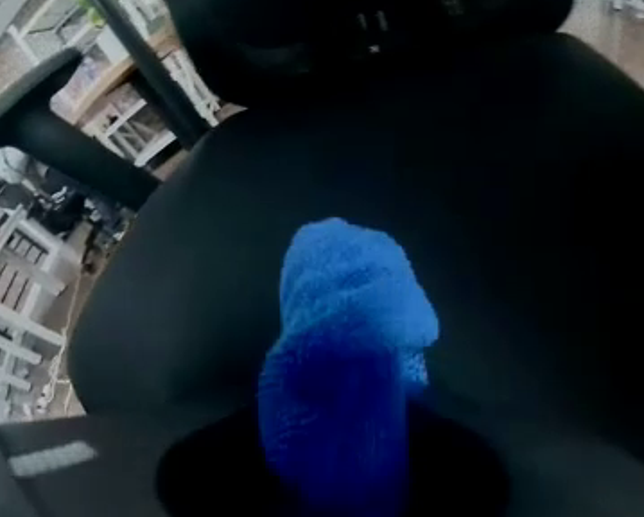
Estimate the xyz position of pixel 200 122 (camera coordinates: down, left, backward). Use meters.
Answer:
(-0.319, 0.295, -0.579)

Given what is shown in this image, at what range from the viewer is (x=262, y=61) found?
0.317m

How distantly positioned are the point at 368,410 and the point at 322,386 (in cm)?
1.4

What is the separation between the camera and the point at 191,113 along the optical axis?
0.557m

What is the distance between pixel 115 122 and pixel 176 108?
8.987 feet

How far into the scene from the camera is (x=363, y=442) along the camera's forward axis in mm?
66

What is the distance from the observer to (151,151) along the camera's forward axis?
8.142ft

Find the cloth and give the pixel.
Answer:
[347, 363]

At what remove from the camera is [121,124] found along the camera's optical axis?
238.9cm

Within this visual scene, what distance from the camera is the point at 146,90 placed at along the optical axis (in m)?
0.773

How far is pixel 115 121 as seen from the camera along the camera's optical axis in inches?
89.75

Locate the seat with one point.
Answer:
[589,255]

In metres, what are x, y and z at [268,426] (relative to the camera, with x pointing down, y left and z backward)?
(0.048, 0.016, -0.072)

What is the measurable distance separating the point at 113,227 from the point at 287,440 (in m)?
2.303

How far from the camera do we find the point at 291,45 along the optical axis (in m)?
0.291
